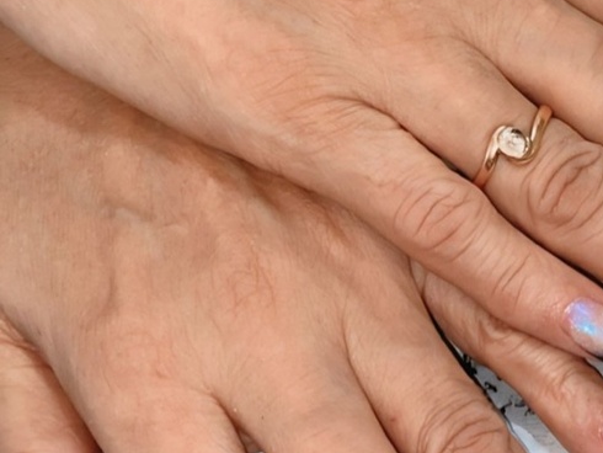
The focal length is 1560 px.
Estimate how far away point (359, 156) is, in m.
0.240
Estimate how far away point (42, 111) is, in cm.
26.1
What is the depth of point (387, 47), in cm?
24.3
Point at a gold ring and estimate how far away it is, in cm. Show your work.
Location: (513, 144)
Edge pixels: (474, 179), (550, 113)
Span in the image = sqrt((550 - 474)^2 + (179 - 113)^2) = 101 px
Real span ≈ 1.6 cm
Depth = focal length * real span / span in the image = 1560 * 1.6 / 101 = 24.7 cm
